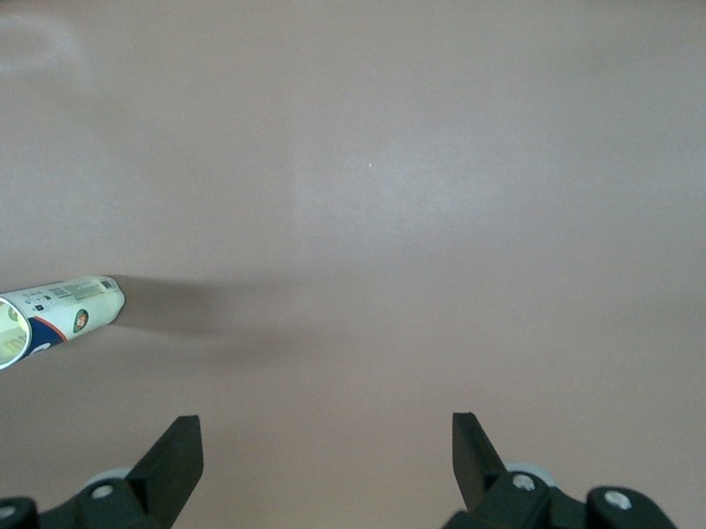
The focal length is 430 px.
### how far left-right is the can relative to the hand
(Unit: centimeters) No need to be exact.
Left by 31 cm.

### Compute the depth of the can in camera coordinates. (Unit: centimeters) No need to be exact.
44 cm.

